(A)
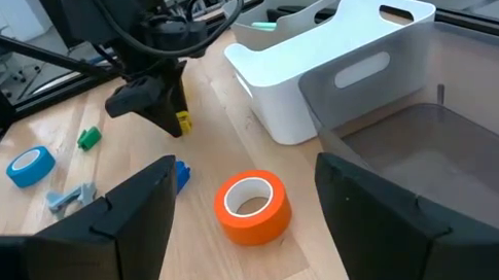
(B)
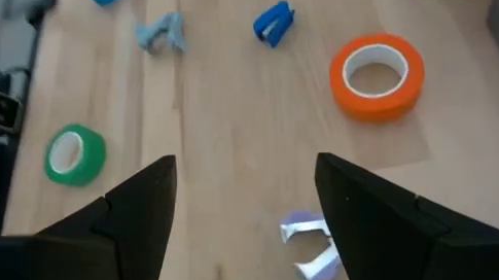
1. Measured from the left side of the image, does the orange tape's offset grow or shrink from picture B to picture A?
shrink
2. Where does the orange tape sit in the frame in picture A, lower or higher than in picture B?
lower
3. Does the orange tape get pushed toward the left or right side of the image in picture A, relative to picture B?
left
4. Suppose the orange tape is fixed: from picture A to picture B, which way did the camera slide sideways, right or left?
left
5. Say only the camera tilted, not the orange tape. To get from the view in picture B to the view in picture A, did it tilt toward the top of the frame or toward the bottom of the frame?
toward the top of the frame
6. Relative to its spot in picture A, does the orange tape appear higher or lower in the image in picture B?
higher
